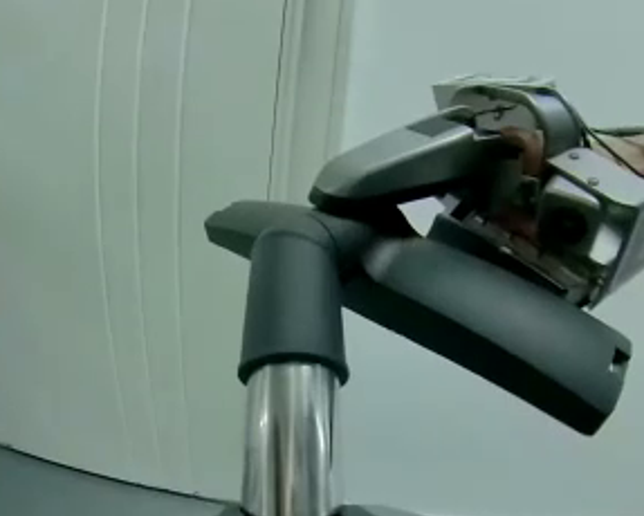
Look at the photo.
Prompt: I want to know how far point (328, 124) is from the camera.
Response: 53.4cm

Prompt: Find the distance between point (135, 393) and the camera.
Response: 62.1cm

Prompt: What's the depth to point (43, 227)?
Response: 57.3cm

Prompt: At what distance from the camera does point (135, 319) appear?
Response: 59.6cm

Prompt: Does point (449, 167) lie farther from the camera than point (140, 187)? True or false?
Response: False

Prompt: I'm wondering how far point (135, 319) is from point (173, 241).
Response: 17.9cm

Prompt: How far into the scene is point (173, 241), counting from the camera?
Response: 57.3cm

